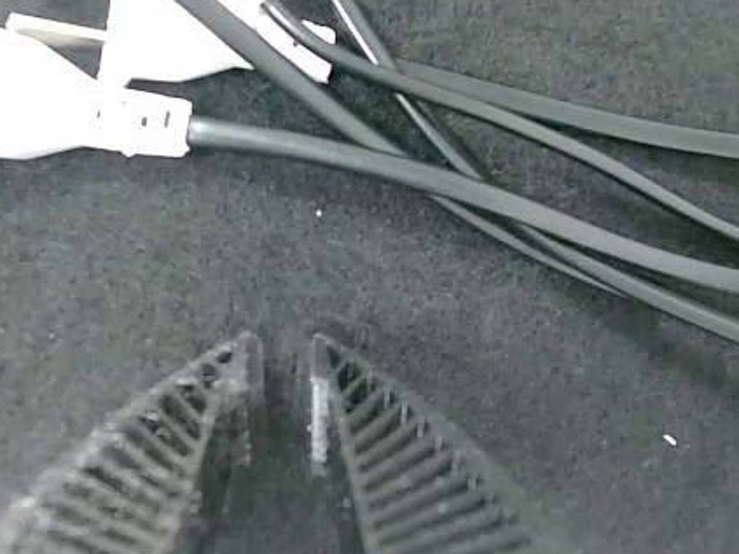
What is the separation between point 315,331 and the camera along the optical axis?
138 mm

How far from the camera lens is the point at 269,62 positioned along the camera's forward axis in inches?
5.14

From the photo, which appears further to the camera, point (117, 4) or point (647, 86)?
point (647, 86)

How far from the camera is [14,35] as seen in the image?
0.125 metres

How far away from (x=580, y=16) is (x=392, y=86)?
41 millimetres

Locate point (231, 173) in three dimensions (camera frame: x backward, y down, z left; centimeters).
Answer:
(-13.7, -1.8, 2.4)

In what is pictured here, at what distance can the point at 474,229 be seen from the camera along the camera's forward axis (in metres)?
0.145

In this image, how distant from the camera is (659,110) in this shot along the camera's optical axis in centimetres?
15.3

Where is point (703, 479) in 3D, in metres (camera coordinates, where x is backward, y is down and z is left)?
(-0.150, 0.037, -0.060)

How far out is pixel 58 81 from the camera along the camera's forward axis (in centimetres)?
12.3

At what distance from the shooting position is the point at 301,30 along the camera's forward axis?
0.440 feet

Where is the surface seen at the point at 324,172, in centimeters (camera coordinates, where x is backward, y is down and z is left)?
(-14.0, -1.9, 0.8)

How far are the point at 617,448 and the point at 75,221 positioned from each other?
10.3cm

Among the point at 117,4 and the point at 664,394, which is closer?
the point at 117,4

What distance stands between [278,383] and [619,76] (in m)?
0.085

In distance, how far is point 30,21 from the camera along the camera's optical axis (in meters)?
0.131

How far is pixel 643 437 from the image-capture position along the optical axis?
148mm

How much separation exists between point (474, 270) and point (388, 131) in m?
0.029

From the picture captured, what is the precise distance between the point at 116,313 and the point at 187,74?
0.043 m
